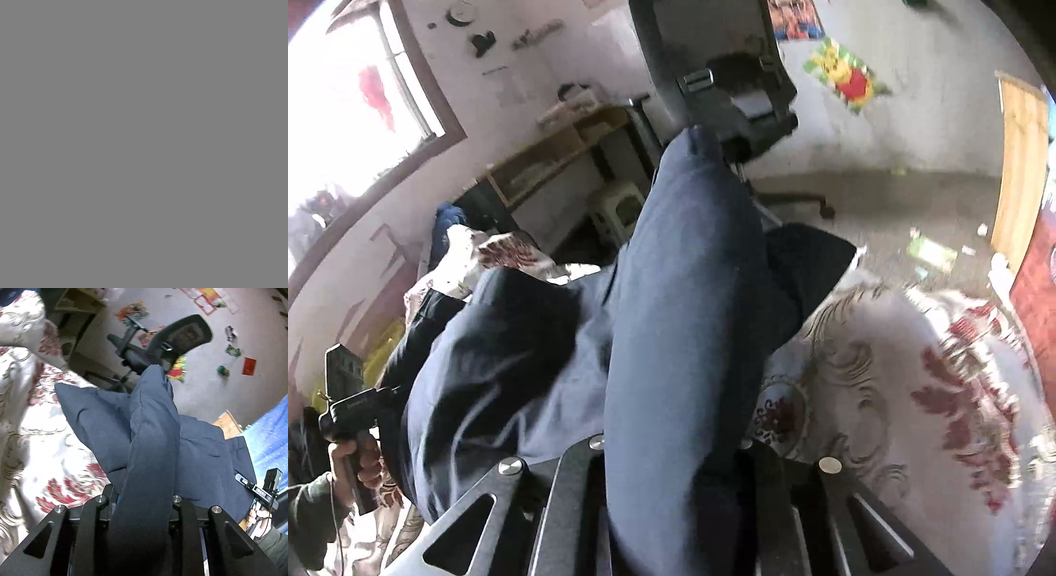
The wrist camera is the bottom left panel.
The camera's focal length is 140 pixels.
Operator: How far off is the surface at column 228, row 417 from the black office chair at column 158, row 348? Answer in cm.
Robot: 109.8 centimetres
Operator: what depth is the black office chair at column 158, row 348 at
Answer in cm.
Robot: 73.0 centimetres
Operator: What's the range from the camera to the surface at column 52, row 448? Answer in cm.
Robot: 20.1 centimetres
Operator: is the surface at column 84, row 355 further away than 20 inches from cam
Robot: yes
